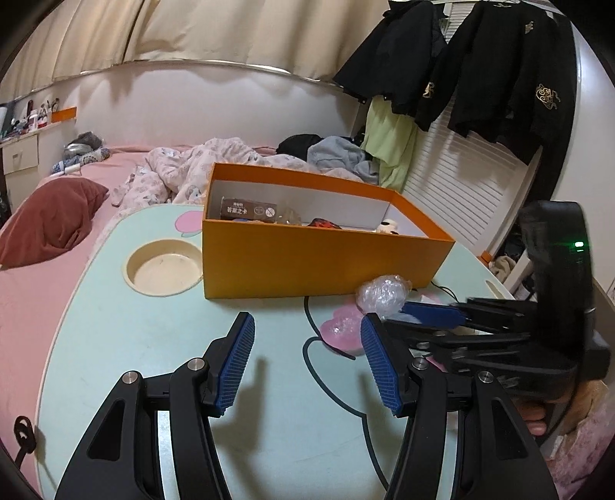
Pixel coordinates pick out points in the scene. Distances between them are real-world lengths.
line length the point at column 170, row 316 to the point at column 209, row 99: 55.0 inches
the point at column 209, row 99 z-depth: 41.6 inches
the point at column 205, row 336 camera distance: 5.5 inches
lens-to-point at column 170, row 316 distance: 5.6 inches
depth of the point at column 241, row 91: 42.9 inches
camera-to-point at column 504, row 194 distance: 23.5 inches
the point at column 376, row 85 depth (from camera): 34.6 inches
